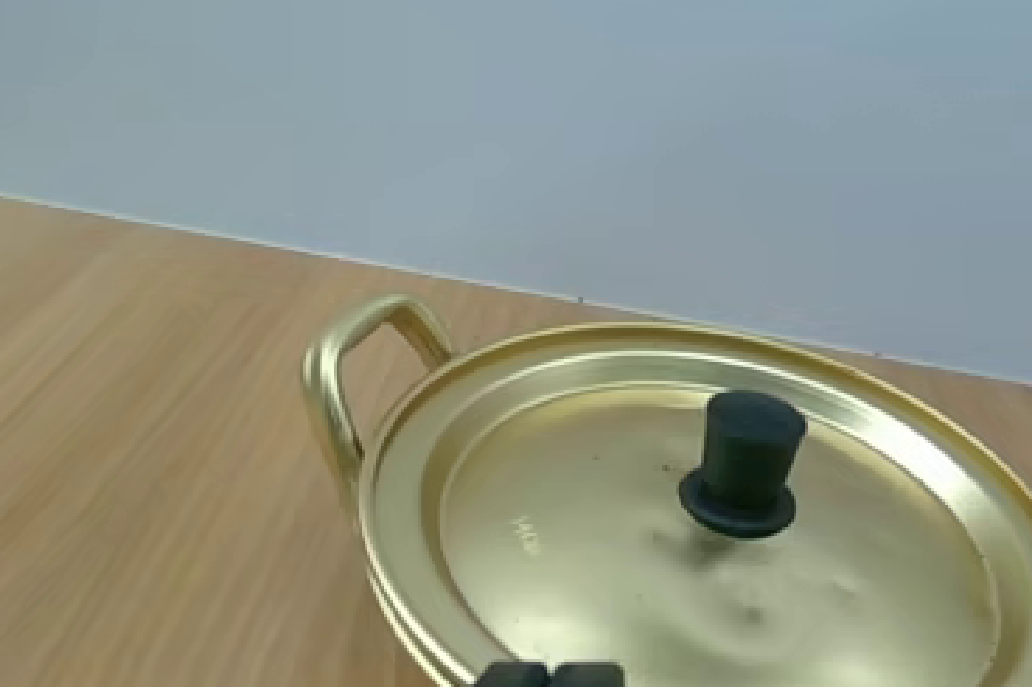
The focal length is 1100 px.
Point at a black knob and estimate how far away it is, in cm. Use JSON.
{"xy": [744, 461], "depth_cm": 23.5}
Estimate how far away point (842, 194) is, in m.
0.457
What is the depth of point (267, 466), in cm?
34.8
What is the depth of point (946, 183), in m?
0.452
